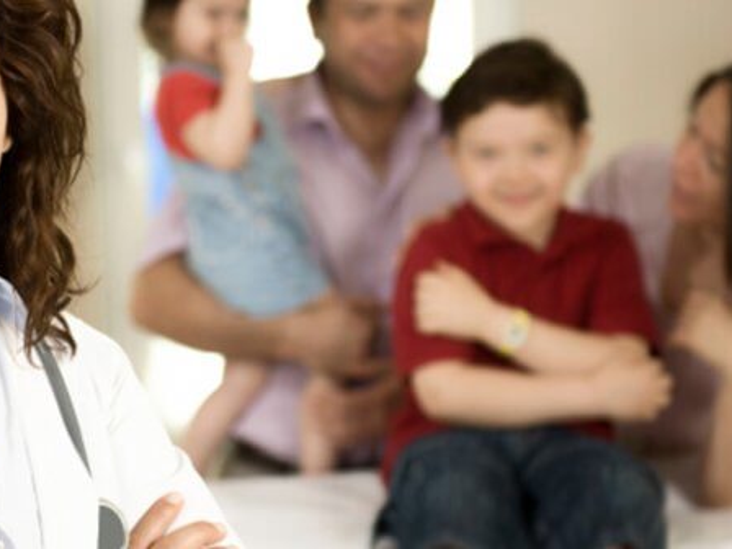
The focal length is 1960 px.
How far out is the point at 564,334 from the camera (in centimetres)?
336

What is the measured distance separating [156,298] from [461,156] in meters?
0.63

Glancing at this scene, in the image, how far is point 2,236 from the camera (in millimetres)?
1704

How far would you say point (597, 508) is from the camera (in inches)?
120

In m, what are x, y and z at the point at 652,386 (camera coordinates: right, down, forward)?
(0.49, 0.19, 3.43)

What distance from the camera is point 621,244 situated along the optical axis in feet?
11.3

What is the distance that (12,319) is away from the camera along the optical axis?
1.68m

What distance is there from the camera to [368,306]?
3.60 m

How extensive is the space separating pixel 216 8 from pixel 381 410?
0.79 metres

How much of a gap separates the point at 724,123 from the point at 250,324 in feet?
3.02

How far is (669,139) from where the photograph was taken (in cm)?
363

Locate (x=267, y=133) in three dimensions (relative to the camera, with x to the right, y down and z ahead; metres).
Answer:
(-0.18, -0.25, 3.52)

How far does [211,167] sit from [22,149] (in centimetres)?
184

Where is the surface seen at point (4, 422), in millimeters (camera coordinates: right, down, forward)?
(-300, 123, 1610)

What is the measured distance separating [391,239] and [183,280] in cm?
39

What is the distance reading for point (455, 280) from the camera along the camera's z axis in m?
3.34

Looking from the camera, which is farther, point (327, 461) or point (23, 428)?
point (327, 461)

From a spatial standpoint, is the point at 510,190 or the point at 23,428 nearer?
the point at 23,428

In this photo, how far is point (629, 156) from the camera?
3632mm

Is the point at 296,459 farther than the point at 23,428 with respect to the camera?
Yes

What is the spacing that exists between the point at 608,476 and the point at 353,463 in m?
0.67
